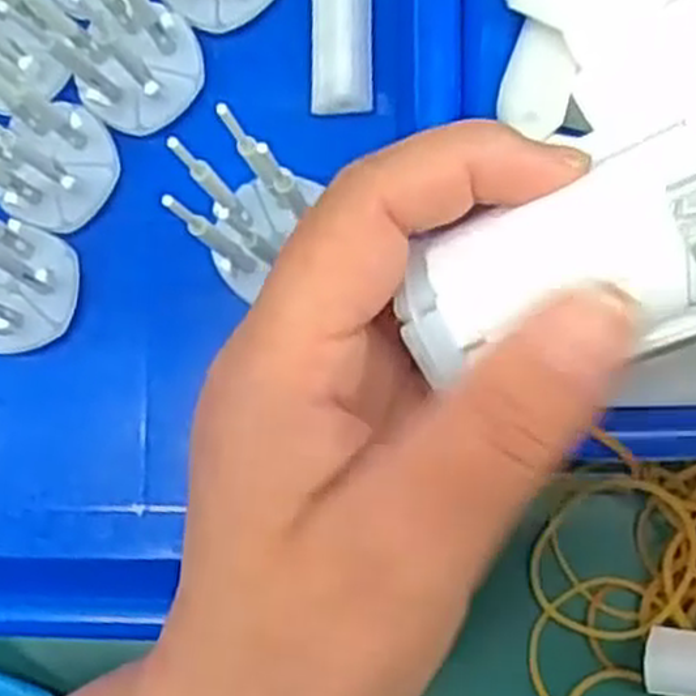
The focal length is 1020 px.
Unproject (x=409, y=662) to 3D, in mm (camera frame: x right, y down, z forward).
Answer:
(11, 55, 175)

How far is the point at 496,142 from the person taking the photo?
187mm

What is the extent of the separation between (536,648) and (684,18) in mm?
173

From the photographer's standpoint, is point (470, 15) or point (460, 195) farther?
point (470, 15)

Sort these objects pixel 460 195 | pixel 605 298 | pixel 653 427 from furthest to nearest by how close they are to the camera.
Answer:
pixel 653 427 → pixel 460 195 → pixel 605 298

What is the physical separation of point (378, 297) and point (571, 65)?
0.12m

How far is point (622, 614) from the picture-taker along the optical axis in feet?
0.91

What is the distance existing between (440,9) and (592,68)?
0.04m

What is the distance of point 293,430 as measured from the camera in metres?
0.18

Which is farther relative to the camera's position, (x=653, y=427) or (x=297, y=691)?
(x=653, y=427)

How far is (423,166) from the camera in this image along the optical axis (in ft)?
0.61

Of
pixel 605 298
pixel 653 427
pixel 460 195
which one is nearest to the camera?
pixel 605 298

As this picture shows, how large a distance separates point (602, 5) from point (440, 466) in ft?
0.54

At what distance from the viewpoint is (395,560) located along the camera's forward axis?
0.17 metres

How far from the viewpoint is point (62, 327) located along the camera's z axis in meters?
0.30

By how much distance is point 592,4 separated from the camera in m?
0.28

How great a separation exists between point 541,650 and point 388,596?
0.413 feet

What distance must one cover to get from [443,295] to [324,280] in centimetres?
2.7

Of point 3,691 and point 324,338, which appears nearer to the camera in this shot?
point 324,338

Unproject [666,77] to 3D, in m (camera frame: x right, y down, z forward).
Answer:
(0.084, -0.071, 0.276)

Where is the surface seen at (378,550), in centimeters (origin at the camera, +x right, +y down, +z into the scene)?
(0.5, 3.4, 16.9)

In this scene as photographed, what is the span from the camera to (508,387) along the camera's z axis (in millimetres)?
166

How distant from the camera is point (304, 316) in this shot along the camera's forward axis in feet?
0.59
